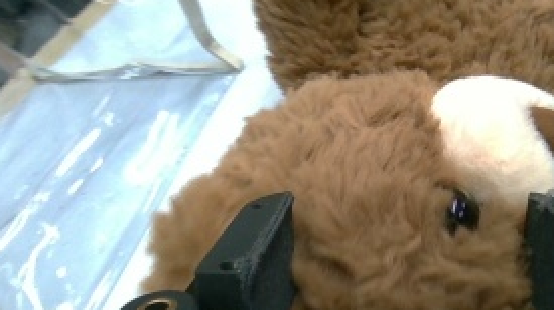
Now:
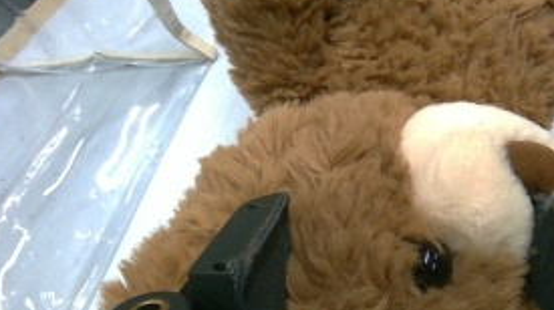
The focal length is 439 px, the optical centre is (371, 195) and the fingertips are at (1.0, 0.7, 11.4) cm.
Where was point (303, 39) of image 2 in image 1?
[339, 27]
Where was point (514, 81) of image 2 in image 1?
[531, 75]
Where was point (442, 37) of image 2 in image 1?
[466, 31]
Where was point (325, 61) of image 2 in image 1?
[357, 49]
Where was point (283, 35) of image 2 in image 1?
[321, 21]
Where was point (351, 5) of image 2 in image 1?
[382, 3]
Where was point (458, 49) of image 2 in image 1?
[480, 41]
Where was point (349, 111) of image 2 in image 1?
[383, 83]
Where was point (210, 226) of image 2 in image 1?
[250, 170]
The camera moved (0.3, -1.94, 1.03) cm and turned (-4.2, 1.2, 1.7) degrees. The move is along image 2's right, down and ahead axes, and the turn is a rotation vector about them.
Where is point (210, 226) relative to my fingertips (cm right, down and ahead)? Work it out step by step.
Match in image 1: (250, 170)
Lens distortion: small
With the camera's turn undone = (250, 170) rotated by (4.2, -1.2, -1.7) degrees = (238, 141)
Disparity in y = 141 - 226 = -85 px
Pixels from centre = 141 - 195 = -54 px
Depth = (focal length * move down - pixels from centre * move ahead) / disparity = (439 * (-1.94) - (-54) * 1.03) / (-85) = (-851.66 - (-55.62)) / (-85) = -796.04 / (-85) = 9.4 cm
Right of the camera = (x - centre x) * depth / focal length = (210 - 371) * 9.4 / 439 = -3.4 cm
Down from the camera = (y - centre y) * depth / focal length = (226 - 195) * 9.4 / 439 = 0.7 cm
From the fingertips = (right, down, depth) - fingertips = (-3.4, 0.7, 9.4) - (1.0, 0.7, 11.4) = (-4.4, 0.0, -2.0) cm
Between the fingers? maybe
